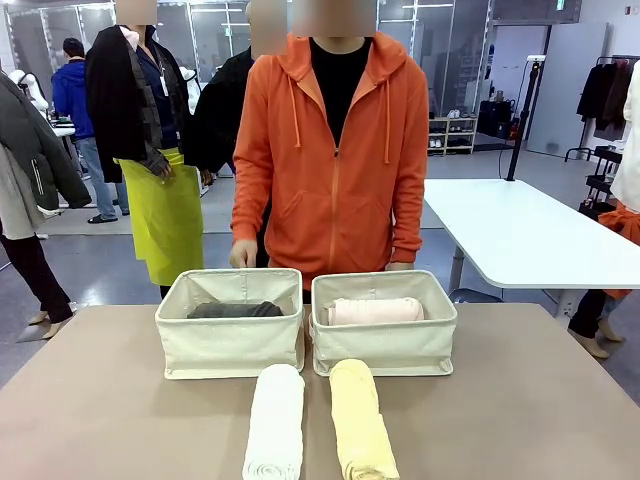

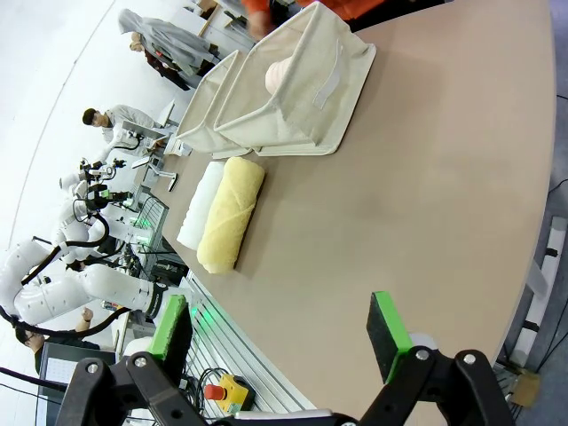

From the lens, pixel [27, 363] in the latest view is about 2.69 m away.
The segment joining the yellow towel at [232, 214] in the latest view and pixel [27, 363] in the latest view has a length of 4.05 m.
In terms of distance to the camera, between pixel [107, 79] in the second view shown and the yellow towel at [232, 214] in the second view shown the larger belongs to pixel [107, 79] in the second view shown.
